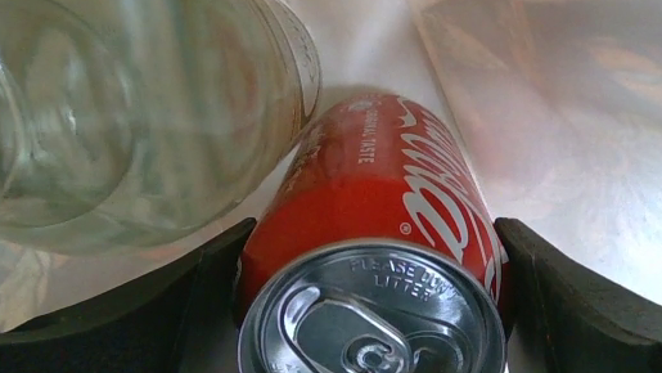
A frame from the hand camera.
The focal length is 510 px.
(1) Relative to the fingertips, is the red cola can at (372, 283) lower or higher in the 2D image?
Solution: lower
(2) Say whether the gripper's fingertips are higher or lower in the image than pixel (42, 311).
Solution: higher
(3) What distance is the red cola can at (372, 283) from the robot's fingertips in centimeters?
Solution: 5.3cm
